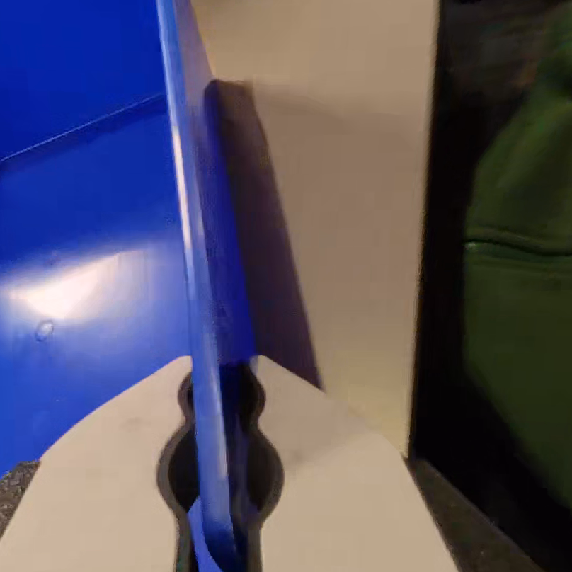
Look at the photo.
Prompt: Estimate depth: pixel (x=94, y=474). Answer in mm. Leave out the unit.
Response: 84

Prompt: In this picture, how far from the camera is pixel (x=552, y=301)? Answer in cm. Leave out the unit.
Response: 30.0

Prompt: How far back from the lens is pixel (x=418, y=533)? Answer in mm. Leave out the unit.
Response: 78

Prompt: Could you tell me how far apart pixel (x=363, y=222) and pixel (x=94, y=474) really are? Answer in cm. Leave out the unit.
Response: 17.5

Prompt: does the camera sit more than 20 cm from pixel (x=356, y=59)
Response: Yes.

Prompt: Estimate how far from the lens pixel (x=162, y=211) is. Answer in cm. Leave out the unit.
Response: 26.8

